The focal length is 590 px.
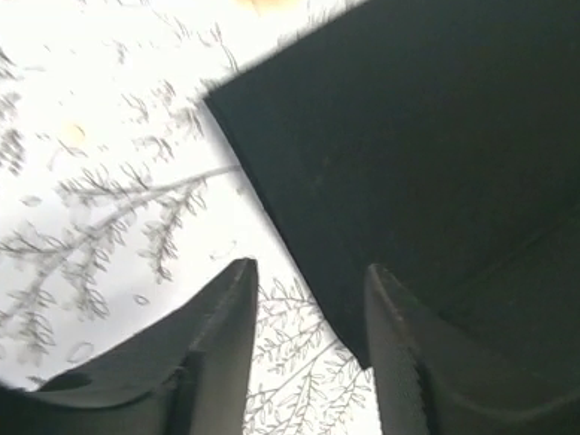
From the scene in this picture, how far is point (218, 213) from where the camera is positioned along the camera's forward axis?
228mm

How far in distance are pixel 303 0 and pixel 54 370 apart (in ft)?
0.556

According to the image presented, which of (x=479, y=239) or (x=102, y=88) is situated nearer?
(x=102, y=88)

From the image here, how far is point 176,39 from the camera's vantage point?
21.7cm

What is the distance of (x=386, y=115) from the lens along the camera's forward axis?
230 mm

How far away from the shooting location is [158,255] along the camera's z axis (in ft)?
0.741

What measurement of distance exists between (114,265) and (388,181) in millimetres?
111

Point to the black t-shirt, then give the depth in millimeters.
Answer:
(547, 97), 238 millimeters

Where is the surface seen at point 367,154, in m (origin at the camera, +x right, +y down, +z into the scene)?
(0.031, -0.025, 0.230)

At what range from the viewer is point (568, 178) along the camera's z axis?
0.803 ft

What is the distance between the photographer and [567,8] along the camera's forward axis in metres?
0.235

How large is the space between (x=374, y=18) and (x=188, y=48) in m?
0.073

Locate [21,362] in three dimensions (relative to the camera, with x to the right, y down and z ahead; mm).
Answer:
(-100, 54, 223)

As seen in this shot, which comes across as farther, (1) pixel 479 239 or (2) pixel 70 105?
(1) pixel 479 239

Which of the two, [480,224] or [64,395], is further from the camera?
[480,224]

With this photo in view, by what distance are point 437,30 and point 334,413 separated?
0.163 m

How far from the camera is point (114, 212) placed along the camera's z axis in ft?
0.725

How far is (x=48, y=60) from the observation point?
21.0 centimetres
